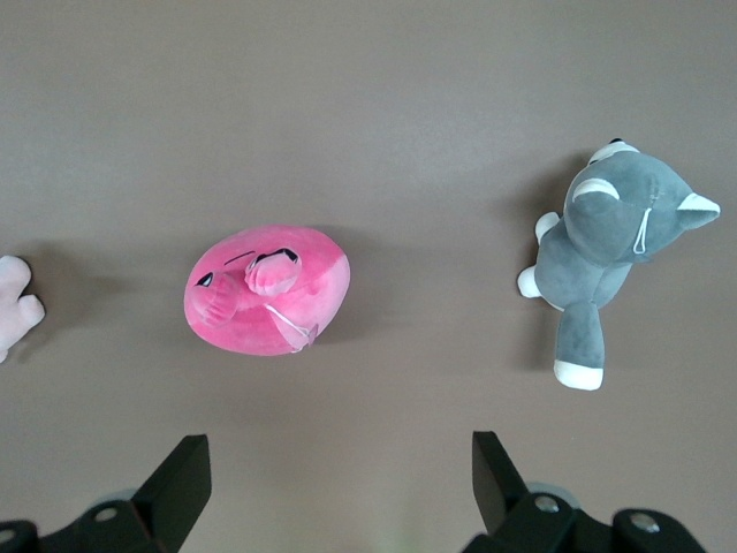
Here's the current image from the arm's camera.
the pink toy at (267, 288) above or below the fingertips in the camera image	above
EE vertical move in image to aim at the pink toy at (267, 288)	up
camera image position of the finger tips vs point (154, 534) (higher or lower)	higher
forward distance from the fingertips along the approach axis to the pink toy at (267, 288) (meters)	0.239
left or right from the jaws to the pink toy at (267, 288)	left
